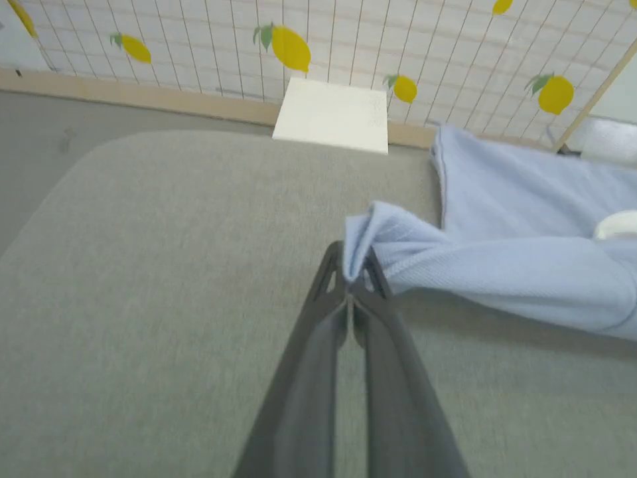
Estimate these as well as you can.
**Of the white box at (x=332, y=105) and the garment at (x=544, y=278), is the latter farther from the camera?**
No

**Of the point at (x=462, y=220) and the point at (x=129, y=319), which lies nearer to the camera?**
The point at (x=129, y=319)

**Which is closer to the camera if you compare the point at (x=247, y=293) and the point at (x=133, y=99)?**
The point at (x=247, y=293)

